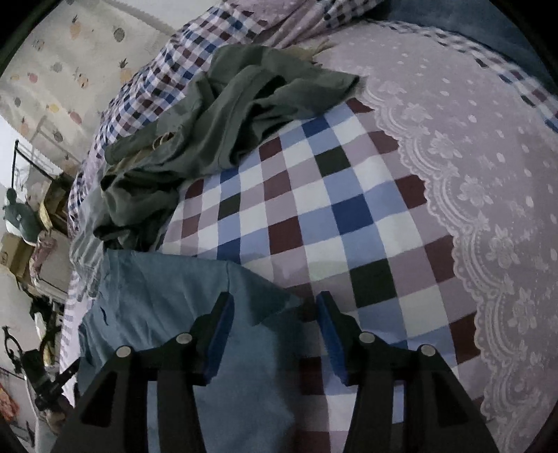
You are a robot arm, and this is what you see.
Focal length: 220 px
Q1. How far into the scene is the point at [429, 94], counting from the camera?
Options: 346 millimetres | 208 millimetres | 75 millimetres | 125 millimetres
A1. 125 millimetres

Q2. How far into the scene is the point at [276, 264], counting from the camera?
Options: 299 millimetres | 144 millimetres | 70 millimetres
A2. 144 millimetres

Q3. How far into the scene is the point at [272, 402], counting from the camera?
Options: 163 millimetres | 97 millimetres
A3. 97 millimetres

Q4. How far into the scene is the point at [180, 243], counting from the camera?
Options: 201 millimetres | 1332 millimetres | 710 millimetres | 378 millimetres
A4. 201 millimetres

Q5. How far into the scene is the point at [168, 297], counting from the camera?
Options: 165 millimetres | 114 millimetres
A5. 165 millimetres

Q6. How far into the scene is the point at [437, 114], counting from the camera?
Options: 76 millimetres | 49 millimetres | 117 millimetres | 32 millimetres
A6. 117 millimetres

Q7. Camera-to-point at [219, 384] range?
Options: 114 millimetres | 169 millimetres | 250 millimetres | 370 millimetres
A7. 114 millimetres

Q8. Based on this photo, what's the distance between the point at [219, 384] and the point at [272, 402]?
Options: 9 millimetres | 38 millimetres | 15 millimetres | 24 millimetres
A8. 38 millimetres

